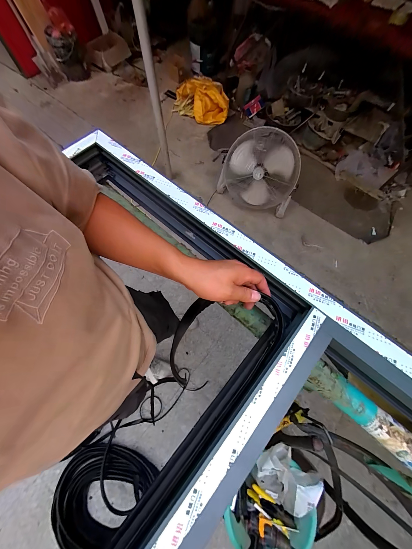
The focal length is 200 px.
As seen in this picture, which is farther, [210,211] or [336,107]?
[336,107]

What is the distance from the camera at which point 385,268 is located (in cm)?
150.2

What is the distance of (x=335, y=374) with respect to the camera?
37.0 cm

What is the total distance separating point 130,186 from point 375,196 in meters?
2.15

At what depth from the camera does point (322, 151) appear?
1905mm

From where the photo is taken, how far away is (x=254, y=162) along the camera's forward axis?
145.9 cm

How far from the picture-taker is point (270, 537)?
0.68 m

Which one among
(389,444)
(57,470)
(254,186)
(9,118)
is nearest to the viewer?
(9,118)

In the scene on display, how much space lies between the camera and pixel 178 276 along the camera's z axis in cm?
33.4

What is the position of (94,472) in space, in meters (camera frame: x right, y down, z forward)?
(-0.601, 1.065, 1.096)

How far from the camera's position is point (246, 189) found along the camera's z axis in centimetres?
163.0

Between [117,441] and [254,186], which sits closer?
[117,441]

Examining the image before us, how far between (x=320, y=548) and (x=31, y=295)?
71.08 inches

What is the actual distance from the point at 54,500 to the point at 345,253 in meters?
2.33

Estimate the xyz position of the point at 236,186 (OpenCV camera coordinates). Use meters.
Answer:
(0.244, -0.707, 1.645)

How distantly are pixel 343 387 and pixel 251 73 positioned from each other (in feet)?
7.88

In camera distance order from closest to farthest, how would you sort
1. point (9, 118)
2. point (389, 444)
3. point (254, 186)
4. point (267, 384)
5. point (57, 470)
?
point (9, 118)
point (267, 384)
point (389, 444)
point (57, 470)
point (254, 186)

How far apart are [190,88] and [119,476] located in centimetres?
294.0

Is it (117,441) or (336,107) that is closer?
(117,441)

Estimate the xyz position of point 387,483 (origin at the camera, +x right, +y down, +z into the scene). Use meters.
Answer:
(0.474, 0.548, 0.533)

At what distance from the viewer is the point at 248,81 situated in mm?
1807

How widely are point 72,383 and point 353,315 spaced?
0.43 metres

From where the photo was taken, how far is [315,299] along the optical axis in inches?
13.63
